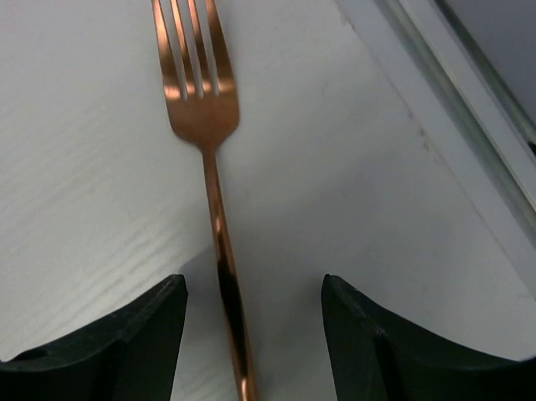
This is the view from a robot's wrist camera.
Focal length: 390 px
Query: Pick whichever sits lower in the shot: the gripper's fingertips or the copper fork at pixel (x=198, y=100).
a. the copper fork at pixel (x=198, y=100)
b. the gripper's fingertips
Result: b.
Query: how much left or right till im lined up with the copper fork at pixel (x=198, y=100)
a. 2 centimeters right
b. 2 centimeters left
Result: b.
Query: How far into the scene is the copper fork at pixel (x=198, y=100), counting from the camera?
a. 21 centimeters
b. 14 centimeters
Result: b.
